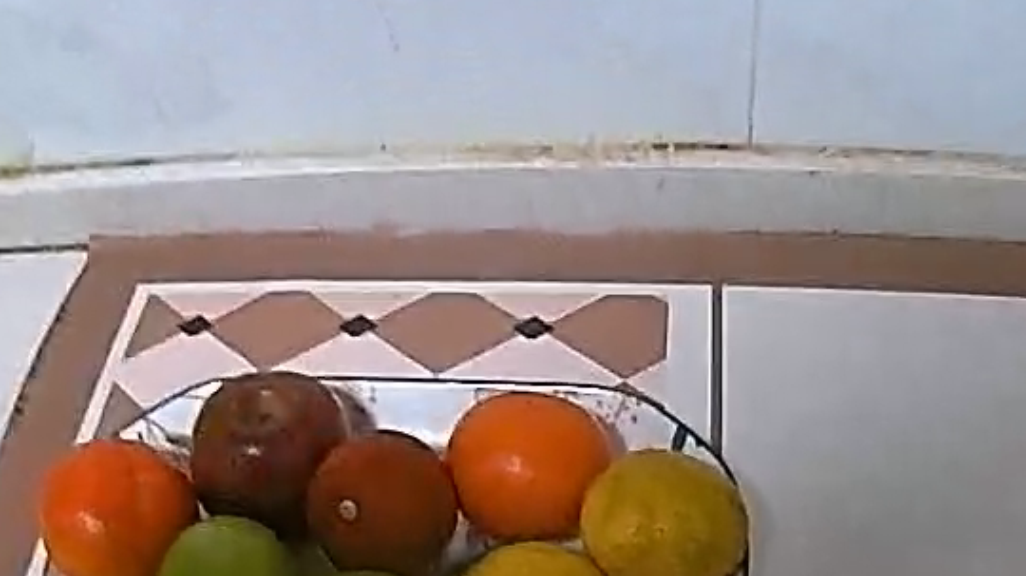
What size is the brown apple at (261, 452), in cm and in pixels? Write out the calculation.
Actual size ≈ 5.7 cm
Edges: (237, 513), (292, 375)
Size in the image = √((292 - 237)² + (513 - 375)²) = 149 px
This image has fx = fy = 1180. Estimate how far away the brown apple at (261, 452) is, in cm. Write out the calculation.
Distance from the camera = focal length × actual size / size in the image = 1180 × 5.7 / 149 = 45.1 cm
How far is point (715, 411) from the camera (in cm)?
50.8
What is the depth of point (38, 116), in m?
0.55
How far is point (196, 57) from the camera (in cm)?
52.0
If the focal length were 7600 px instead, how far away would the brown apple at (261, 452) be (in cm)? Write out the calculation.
Distance from the camera = focal length × actual size / size in the image = 7600 × 5.7 / 149 = 290.7 cm
